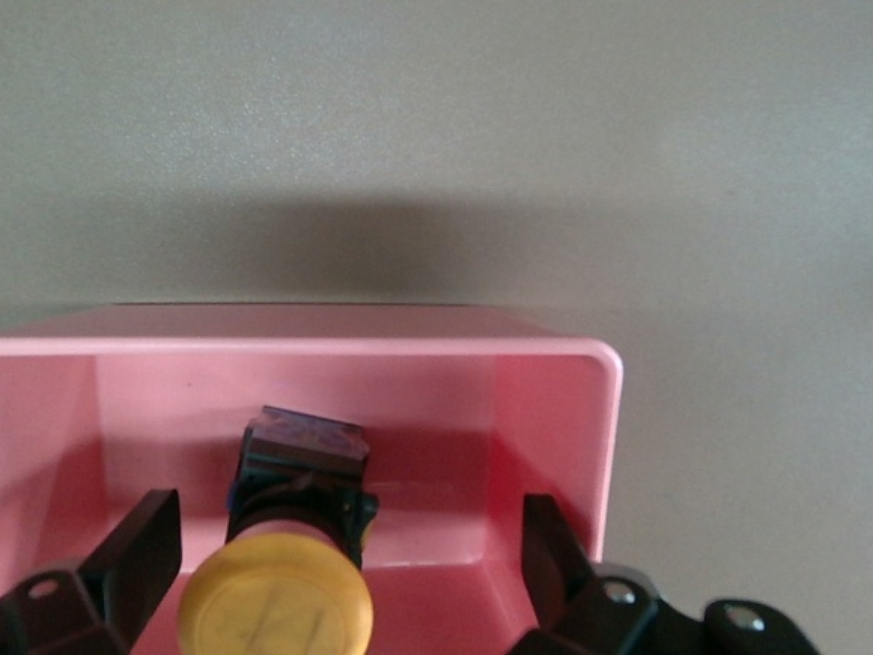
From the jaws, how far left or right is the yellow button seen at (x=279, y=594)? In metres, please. left 0.012
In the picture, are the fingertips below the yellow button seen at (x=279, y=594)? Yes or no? no
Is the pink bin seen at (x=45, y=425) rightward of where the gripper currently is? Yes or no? no
